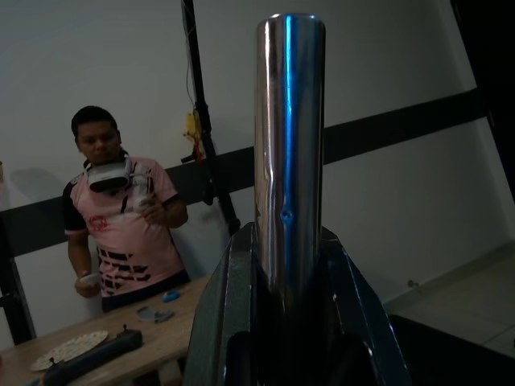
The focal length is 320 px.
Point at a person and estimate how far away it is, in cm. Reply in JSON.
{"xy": [121, 232], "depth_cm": 114.1}
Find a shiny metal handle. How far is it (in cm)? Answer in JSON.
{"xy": [288, 145], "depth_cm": 7.1}
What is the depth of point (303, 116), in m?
0.071
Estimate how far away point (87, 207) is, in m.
1.147
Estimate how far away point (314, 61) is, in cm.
7.1
